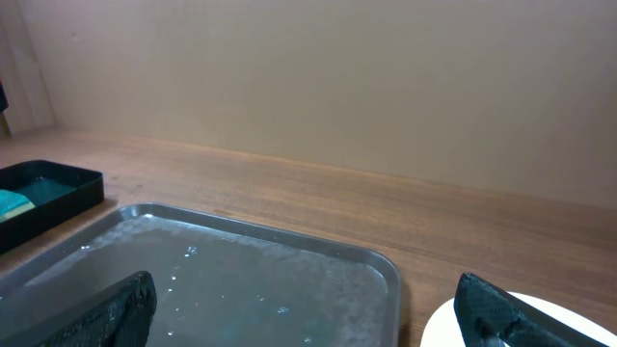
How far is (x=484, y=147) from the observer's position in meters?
0.54

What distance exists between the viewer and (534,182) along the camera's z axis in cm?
53.9

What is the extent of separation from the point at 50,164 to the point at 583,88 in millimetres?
875

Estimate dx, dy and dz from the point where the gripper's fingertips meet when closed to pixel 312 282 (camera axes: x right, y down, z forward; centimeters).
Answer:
(0.8, 8.9, 25.5)

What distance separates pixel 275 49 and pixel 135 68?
361 millimetres

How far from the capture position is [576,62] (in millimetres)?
456

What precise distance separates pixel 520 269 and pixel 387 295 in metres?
0.18

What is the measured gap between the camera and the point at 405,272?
0.37 m

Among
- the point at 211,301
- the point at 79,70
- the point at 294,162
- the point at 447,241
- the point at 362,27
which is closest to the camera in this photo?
the point at 211,301

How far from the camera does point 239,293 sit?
1.093 feet

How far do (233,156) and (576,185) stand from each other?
2.084 feet

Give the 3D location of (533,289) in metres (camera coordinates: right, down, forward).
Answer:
(0.257, 0.132, 0.349)

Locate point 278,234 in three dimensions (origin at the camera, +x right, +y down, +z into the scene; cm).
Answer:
(-3.6, 8.3, 41.4)

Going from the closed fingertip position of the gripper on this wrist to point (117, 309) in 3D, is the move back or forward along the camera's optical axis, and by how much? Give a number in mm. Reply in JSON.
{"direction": "back", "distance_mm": 19}

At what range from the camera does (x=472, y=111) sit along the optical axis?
20.72 inches

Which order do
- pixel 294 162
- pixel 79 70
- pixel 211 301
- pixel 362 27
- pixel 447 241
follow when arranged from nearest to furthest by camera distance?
pixel 211 301
pixel 447 241
pixel 362 27
pixel 294 162
pixel 79 70

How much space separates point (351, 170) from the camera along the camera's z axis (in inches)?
24.96

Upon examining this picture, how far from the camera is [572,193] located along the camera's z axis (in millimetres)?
526

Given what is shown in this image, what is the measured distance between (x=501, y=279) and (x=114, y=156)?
0.74 m

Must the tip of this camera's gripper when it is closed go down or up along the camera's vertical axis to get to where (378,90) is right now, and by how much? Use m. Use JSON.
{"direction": "up", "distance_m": 0.183}

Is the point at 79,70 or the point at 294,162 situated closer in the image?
the point at 294,162

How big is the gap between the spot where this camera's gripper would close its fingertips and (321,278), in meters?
0.28

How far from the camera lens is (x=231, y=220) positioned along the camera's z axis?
17.15 inches

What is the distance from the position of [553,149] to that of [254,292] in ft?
1.71

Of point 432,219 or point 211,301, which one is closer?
point 211,301

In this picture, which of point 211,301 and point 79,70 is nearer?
point 211,301

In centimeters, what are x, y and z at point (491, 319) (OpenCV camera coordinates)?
(4.6, 3.7, 7.7)
